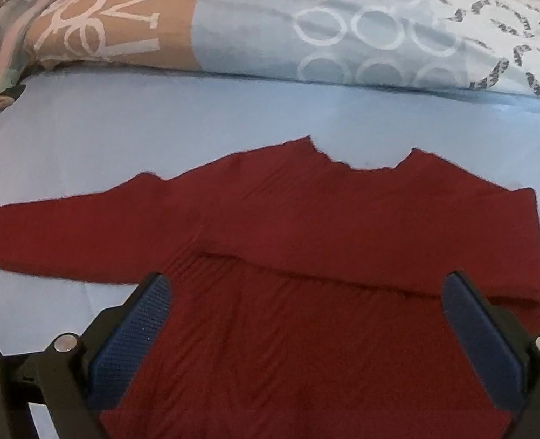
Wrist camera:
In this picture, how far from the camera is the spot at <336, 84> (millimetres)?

537 millimetres

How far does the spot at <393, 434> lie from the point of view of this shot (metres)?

0.21 metres

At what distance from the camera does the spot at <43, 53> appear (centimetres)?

65 centimetres

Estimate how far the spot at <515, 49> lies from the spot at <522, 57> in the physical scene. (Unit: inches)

1 inch

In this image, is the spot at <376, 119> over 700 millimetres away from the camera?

no

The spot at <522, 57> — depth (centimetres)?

43 centimetres

